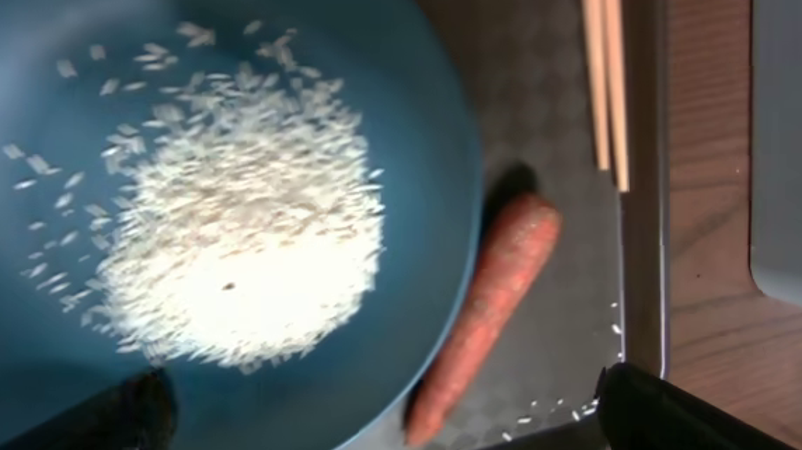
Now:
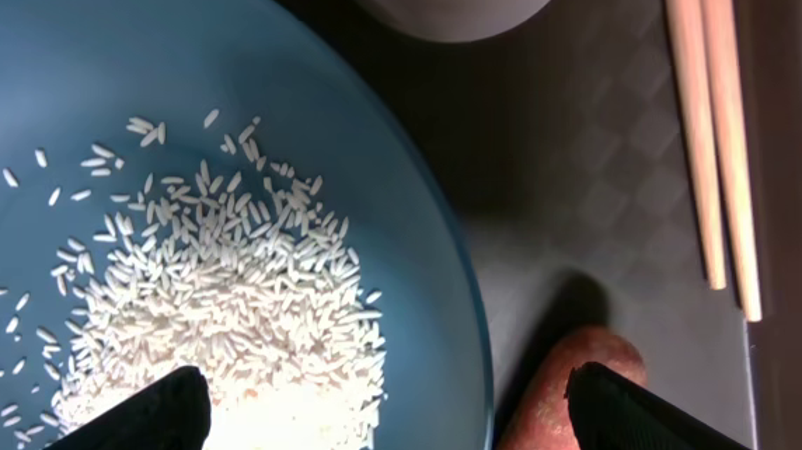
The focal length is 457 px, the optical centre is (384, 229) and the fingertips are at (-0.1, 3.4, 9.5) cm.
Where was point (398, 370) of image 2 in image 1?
[396, 227]
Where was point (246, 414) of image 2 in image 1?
[280, 259]
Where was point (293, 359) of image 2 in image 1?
[319, 217]
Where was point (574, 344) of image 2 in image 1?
[519, 202]
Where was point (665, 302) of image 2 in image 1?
[570, 179]
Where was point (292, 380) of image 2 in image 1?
[319, 233]
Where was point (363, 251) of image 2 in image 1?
[369, 137]
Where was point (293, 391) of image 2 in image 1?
[319, 241]
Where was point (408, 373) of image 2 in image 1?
[406, 228]
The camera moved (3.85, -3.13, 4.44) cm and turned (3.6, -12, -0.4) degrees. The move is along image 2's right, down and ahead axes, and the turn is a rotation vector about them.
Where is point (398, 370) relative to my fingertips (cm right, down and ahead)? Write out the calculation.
Same point in image 1: (396, 227)
Lens distortion: small
Corrected for the turn = (396, 227) rotated by (-3.6, 12, 0.4) degrees = (494, 257)
Shift in y = 257 - 370 = -113 px
Pixels from centre = 257 - 229 = 28 px
Depth = (focal length * move down - pixels from centre * move ahead) / shift = (457 * (-3.13) - 28 * 4.44) / (-113) = (-1430.41 - 124.32) / (-113) = -1554.73 / (-113) = 13.8 cm
Right of the camera = (x - centre x) * depth / focal length = (398 - 384) * 13.8 / 457 = 0.4 cm
Down from the camera = (y - centre y) * depth / focal length = (370 - 229) * 13.8 / 457 = 4.3 cm
From the fingertips = (right, down, depth) - fingertips = (0.4, 4.3, 13.8) - (-0.1, 3.4, 9.5) = (0.5, 0.9, 4.3) cm
Would the fingertips close on that exact spot? no
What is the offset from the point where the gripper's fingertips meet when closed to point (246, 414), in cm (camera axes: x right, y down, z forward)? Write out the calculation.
Same point in image 1: (280, 259)
Lens distortion: small
Corrected for the turn = (280, 259) rotated by (-3.6, 12, 0.4) degrees = (377, 287)
Shift in x = 377 - 246 = 131 px
Pixels from centre = 377 - 384 = -7 px
Depth = (focal length * move right - pixels from centre * move ahead) / shift = (457 * 3.85 - (-7) * 4.44) / 131 = (1759.45 - (-31.08)) / 131 = 1790.53 / 131 = 13.7 cm
Right of the camera = (x - centre x) * depth / focal length = (246 - 384) * 13.7 / 457 = -4.1 cm
Down from the camera = (y - centre y) * depth / focal length = (414 - 229) * 13.7 / 457 = 5.5 cm
From the fingertips = (right, down, depth) - fingertips = (-4.1, 5.5, 13.7) - (-0.1, 3.4, 9.5) = (-4.0, 2.1, 4.2) cm
Would the fingertips close on that exact spot? no
